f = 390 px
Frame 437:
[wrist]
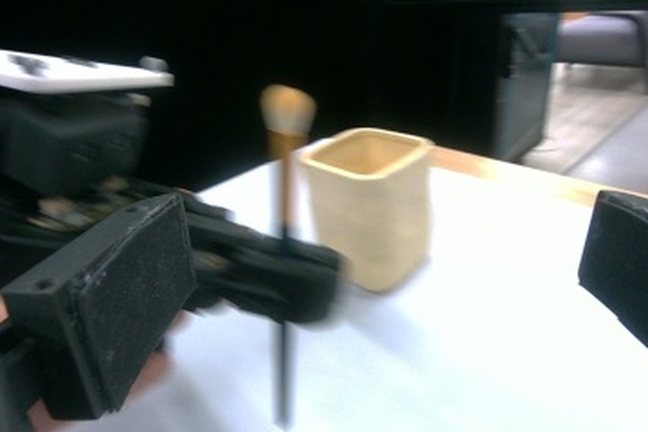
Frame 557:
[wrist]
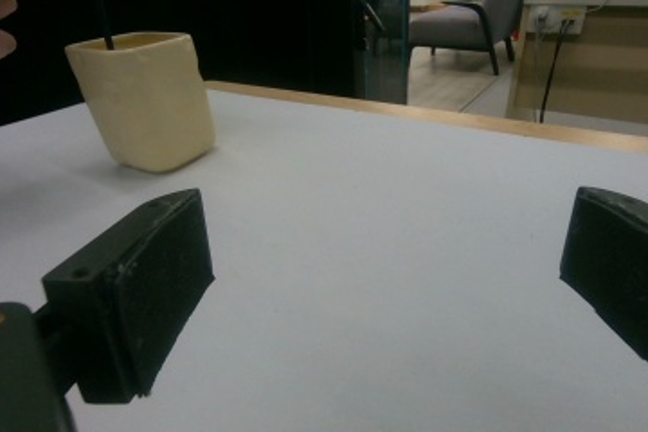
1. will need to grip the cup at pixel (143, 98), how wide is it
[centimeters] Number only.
10.1
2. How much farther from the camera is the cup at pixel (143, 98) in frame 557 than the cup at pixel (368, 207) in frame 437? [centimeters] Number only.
4.9
